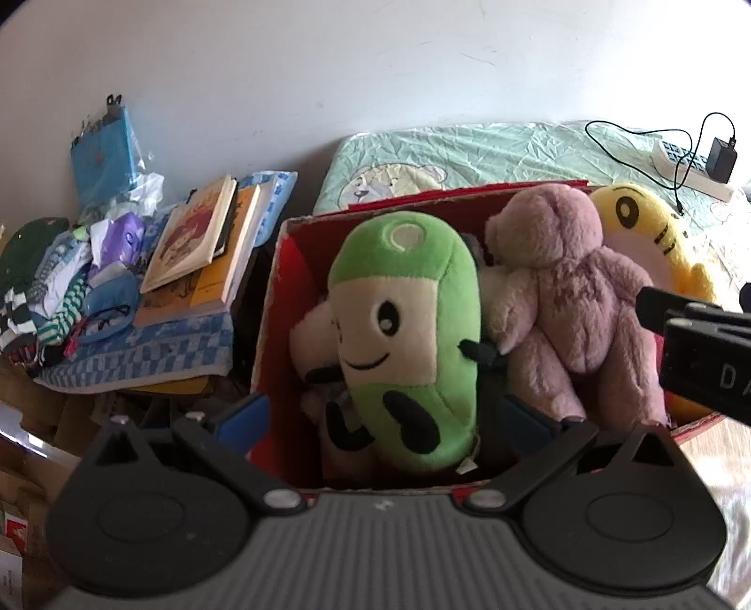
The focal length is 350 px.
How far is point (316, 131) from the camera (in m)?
0.577
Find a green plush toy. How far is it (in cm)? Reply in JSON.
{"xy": [402, 276], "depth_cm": 14.1}
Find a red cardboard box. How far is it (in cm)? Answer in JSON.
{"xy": [309, 242], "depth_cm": 25.8}
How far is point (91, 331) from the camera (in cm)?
41.9
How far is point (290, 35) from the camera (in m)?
0.420
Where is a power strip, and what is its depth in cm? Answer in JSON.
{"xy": [666, 153], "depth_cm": 38.5}
